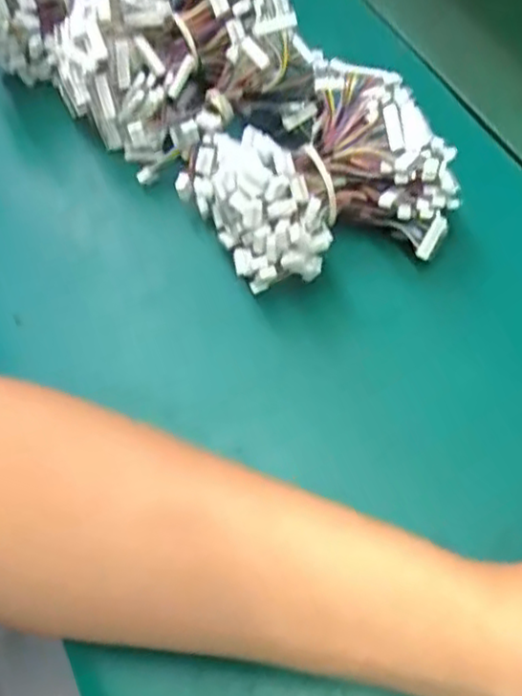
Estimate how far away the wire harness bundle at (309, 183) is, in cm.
34.0
